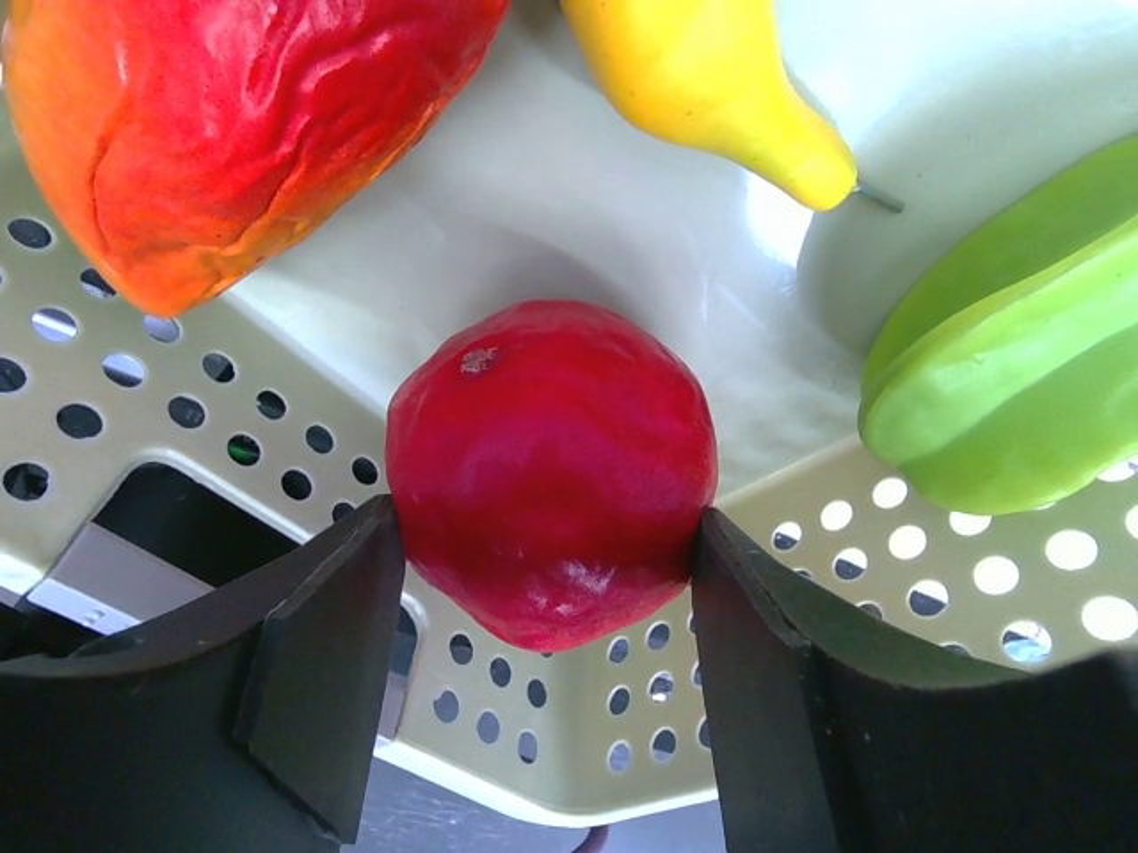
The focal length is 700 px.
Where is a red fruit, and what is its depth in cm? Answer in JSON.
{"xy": [555, 470], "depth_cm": 12.0}
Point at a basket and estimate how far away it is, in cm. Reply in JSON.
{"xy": [258, 395], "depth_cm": 17.4}
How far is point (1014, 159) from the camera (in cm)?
13.9
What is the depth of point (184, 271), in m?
0.126
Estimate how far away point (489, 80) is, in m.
0.136
